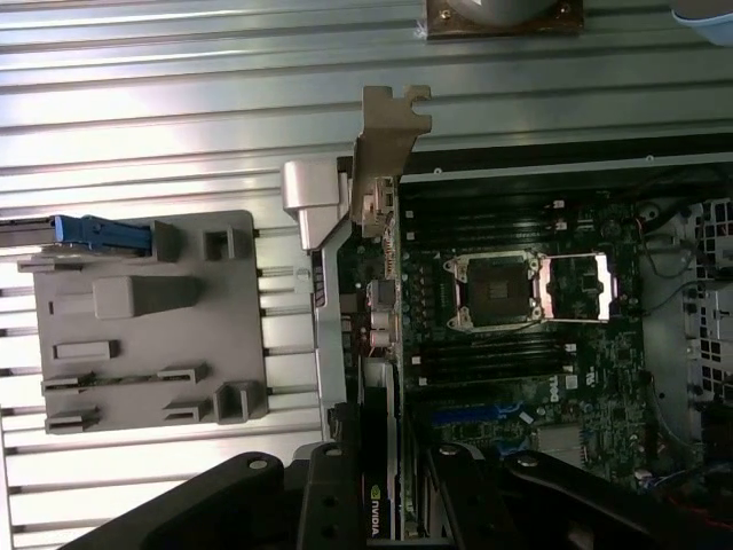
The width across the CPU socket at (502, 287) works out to 7cm.
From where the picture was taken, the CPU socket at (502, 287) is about 43cm away.
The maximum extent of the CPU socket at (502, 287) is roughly 14cm.
